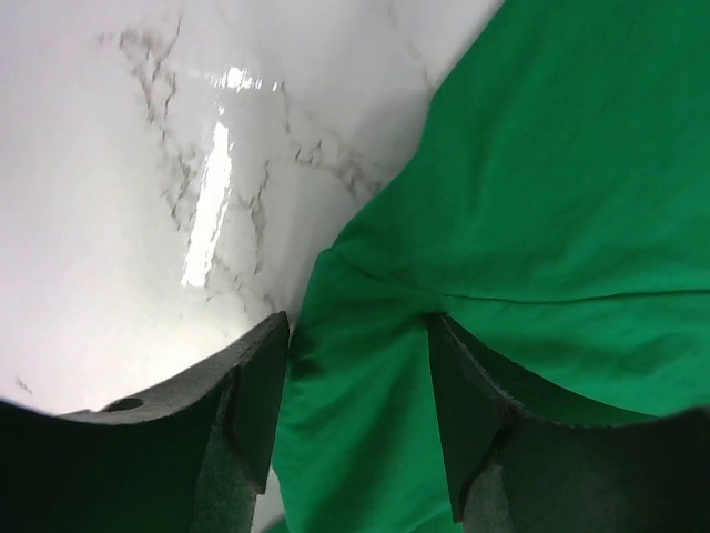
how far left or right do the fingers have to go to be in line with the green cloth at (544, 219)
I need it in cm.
right by 6.1 cm
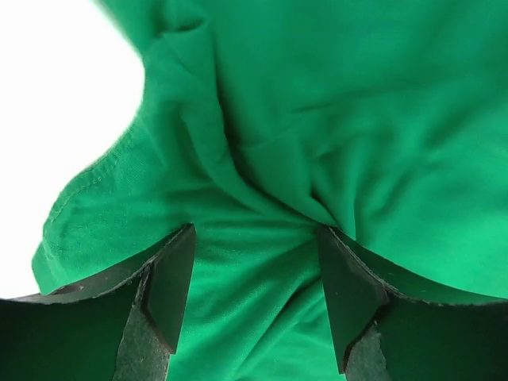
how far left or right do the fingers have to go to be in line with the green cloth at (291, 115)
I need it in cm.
right by 1.5 cm
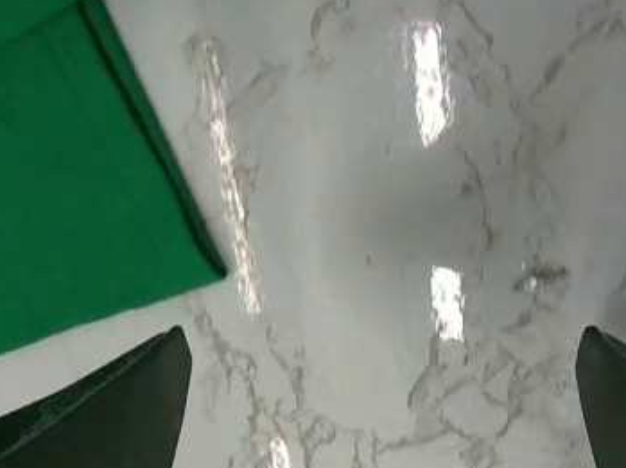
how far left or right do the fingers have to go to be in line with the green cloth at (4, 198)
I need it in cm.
left by 11.7 cm
